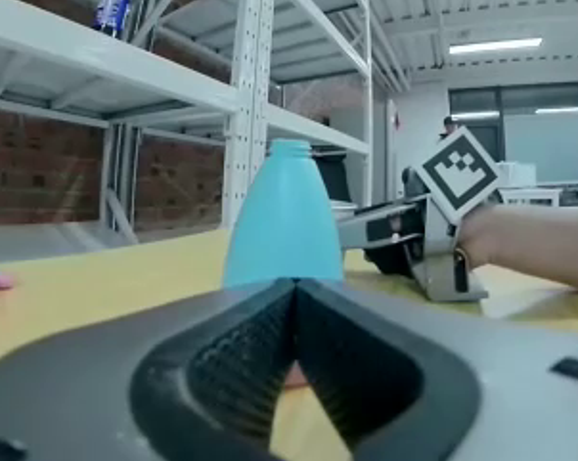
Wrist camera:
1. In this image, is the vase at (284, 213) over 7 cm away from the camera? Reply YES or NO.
YES.
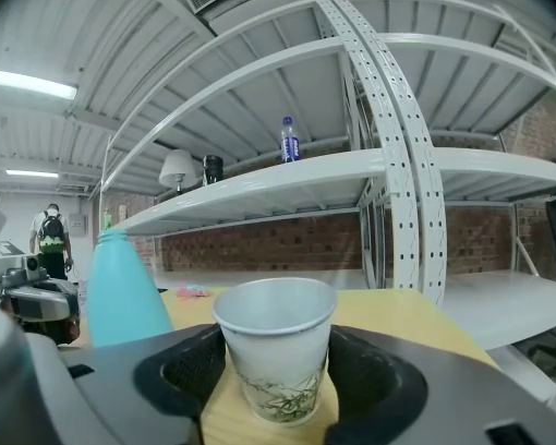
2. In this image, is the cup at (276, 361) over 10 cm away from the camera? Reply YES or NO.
NO.
